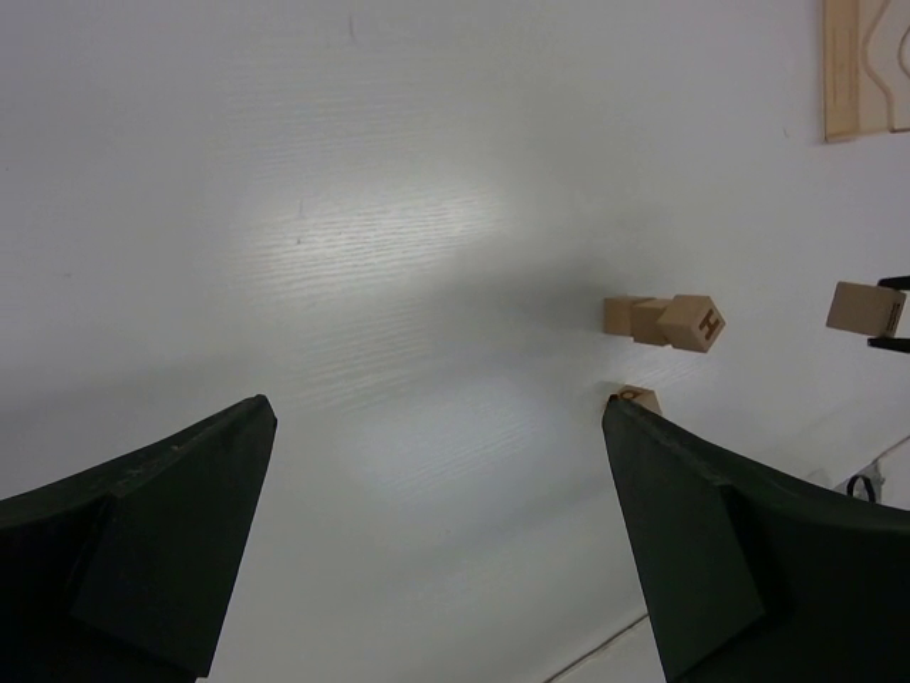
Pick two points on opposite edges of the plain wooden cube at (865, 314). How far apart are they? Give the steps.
Physical size ≈ 3.0 cm
Edge pixels: (861, 333), (872, 286)
Size in the image = √((872 - 861)² + (333 - 286)²) = 48 px
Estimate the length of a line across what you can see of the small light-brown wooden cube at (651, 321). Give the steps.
Physical size ≈ 3.5 cm
Edge pixels: (651, 299), (651, 345)
Size in the image = 345 - 299 = 46 px
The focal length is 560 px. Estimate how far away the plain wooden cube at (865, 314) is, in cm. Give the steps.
Depth = focal length · physical size / size in the image = 560 · 3.0 / 48 = 35.0 cm
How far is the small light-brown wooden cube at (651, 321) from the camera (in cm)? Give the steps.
Depth = focal length · physical size / size in the image = 560 · 3.5 / 46 = 42.6 cm
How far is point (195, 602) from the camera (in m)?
0.107
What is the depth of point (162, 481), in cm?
9.6
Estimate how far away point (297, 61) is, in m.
0.321
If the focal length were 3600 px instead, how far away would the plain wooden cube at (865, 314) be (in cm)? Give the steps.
Depth = focal length · physical size / size in the image = 3600 · 3.0 / 48 = 225.0 cm
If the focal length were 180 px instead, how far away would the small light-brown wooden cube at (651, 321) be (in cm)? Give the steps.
Depth = focal length · physical size / size in the image = 180 · 3.5 / 46 = 13.7 cm
